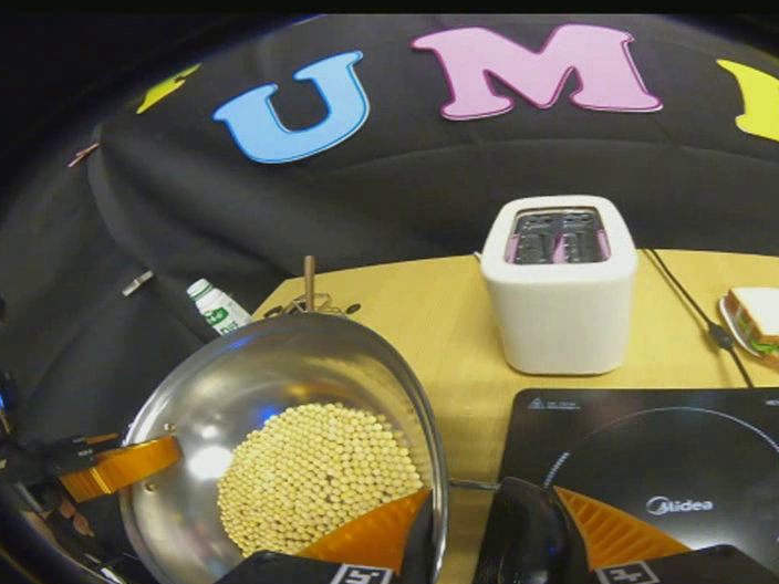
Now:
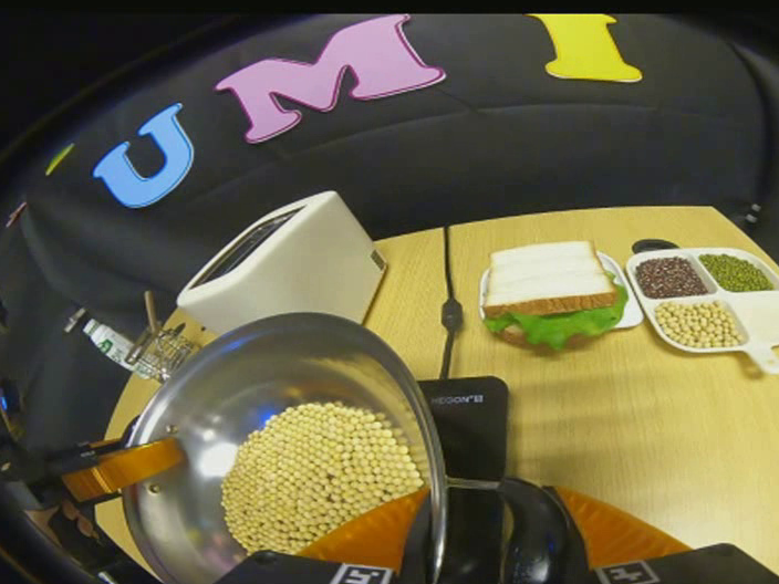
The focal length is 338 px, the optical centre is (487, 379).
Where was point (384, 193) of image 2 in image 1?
hidden
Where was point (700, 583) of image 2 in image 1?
on the gripper
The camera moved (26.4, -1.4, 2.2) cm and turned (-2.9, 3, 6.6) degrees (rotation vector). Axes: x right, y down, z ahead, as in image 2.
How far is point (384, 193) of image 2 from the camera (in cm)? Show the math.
In image 1: hidden, so can't triangulate
Depth ≈ 48.1 cm
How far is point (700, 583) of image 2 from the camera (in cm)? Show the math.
In image 1: it moves with the camera, so can't triangulate
Depth ≈ 5.1 cm
